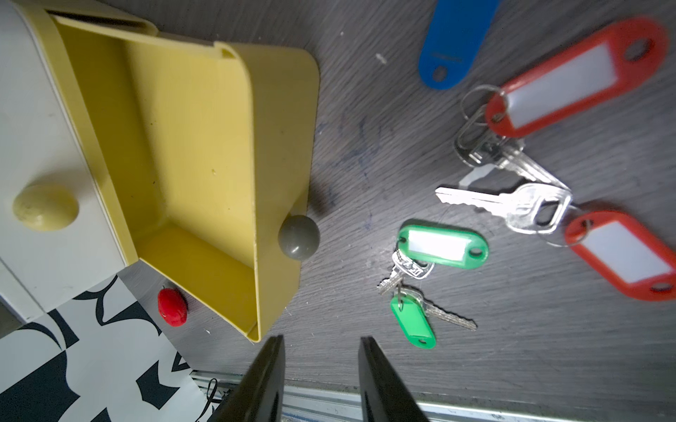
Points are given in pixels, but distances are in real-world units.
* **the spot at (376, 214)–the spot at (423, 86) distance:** 0.07 metres
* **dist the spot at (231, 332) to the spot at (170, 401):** 0.49 metres
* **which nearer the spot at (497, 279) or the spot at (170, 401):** The spot at (497, 279)
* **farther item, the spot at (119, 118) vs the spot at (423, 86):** The spot at (119, 118)
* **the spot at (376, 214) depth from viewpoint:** 0.16 metres
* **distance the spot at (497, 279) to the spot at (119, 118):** 0.32 metres
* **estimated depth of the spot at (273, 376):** 0.08 metres
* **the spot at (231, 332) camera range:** 0.40 metres
